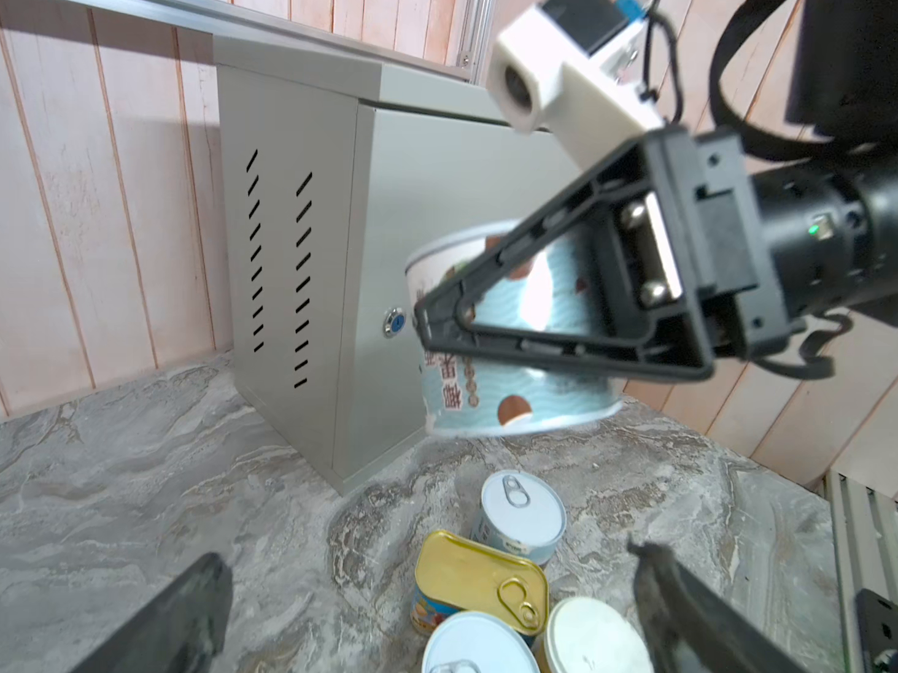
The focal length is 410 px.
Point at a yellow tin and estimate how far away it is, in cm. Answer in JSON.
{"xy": [468, 576], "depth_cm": 31.5}
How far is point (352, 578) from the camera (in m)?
0.348
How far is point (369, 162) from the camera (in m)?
0.273
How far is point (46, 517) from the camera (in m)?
0.349
